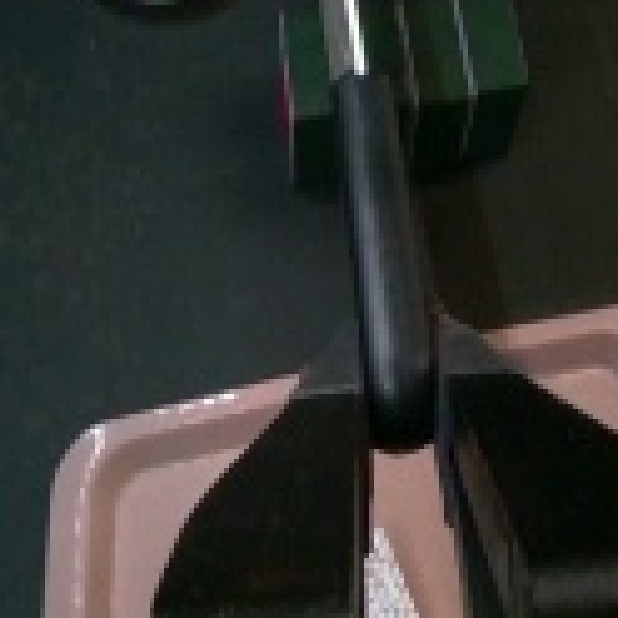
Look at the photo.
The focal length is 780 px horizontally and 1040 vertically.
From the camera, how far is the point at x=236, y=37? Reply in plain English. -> Estimated at 37.5 cm.
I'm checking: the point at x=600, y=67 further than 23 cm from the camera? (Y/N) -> Y.
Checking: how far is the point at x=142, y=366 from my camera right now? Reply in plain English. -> Maybe 32.8 cm.
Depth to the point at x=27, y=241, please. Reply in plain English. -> About 34.4 cm.
